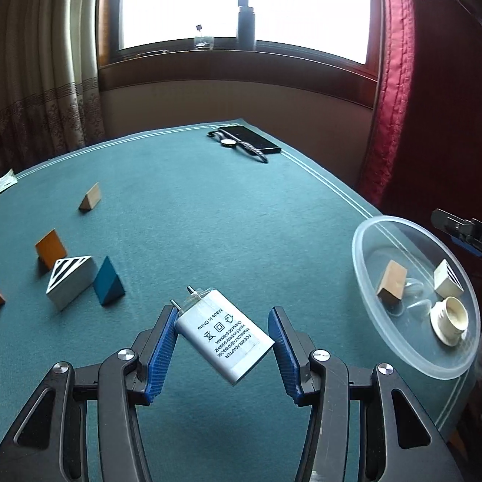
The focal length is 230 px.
Find the distance between the green table at column 185, row 223 and the white power adapter at column 224, row 336.
about 0.19 metres
How far away does the white power adapter at column 224, row 336 sit from the point where this was shot?
about 0.10 metres
Along the viewing direction, how far away is the green table at column 185, row 223?
about 0.27 metres
how wide the white power adapter at column 224, row 336 is?
about 0.03 metres
